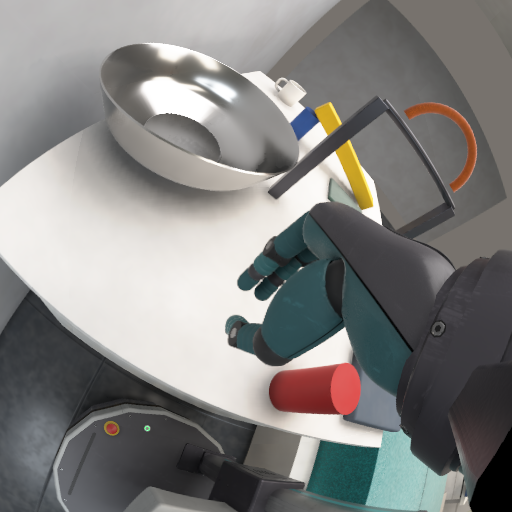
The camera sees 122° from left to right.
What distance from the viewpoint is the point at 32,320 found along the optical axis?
614 mm

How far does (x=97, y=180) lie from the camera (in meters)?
0.25

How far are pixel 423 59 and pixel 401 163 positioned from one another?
2179 mm

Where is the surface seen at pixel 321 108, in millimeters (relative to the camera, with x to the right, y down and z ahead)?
(182, -410, 562)

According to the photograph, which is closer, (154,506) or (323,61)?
(154,506)

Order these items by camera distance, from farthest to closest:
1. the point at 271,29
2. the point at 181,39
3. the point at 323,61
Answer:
the point at 323,61 → the point at 271,29 → the point at 181,39

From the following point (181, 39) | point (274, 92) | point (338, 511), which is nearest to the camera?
point (338, 511)

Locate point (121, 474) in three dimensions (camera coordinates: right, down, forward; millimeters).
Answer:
(-397, 645, 415)

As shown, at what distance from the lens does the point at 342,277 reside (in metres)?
0.08

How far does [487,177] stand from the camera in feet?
10.56

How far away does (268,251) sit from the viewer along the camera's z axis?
15.5 centimetres

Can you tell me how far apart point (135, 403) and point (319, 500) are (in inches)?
24.78

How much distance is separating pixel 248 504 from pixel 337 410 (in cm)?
39.2

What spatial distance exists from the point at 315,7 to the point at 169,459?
2.47m

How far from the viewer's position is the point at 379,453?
0.55 m

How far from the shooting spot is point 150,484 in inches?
17.46

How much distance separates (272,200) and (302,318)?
39.0 cm

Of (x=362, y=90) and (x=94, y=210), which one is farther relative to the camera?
(x=362, y=90)

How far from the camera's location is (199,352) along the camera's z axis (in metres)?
0.25

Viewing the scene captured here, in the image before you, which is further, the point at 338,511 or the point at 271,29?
the point at 271,29

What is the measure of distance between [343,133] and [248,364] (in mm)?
362

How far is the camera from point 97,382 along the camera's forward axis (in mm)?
689

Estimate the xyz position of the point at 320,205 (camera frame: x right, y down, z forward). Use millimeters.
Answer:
(34, -26, 120)
